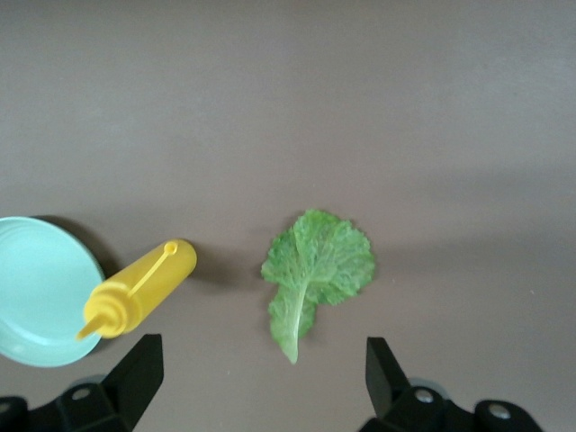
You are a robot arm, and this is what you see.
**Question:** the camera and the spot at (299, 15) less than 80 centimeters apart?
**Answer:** yes

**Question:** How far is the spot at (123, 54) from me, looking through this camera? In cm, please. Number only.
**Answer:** 37.7

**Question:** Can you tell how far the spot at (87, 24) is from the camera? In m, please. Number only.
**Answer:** 0.374

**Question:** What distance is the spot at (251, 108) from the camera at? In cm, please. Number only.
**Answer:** 37.8

